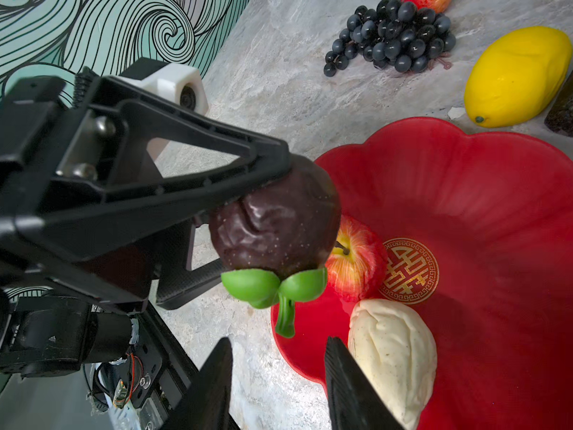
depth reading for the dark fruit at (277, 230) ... 9.2cm
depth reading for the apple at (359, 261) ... 19.7cm
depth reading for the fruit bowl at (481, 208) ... 22.0cm
